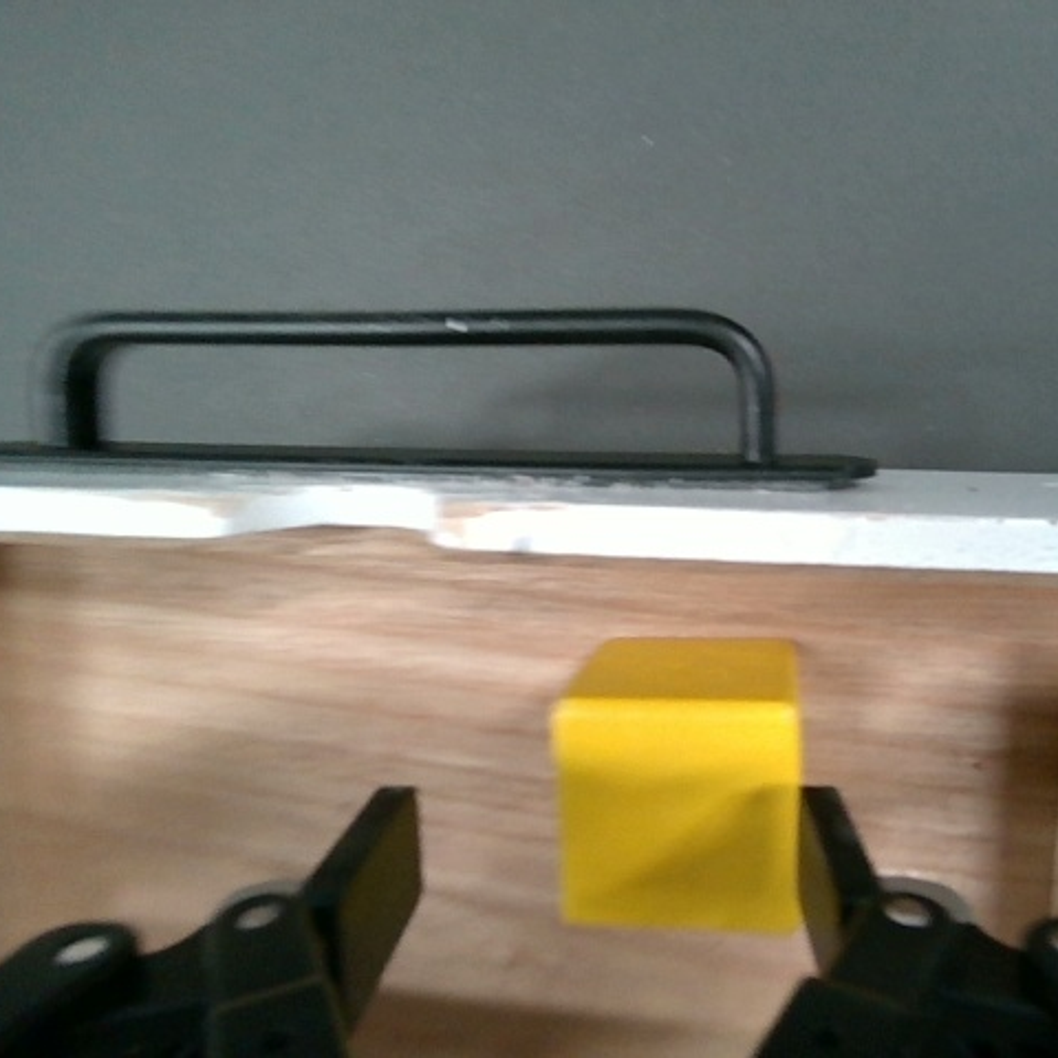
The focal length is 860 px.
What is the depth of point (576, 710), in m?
0.160
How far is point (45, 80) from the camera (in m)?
0.329
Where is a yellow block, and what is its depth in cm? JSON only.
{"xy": [675, 732], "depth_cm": 15.9}
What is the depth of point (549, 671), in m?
0.223
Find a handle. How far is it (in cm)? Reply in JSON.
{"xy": [89, 342], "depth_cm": 18.8}
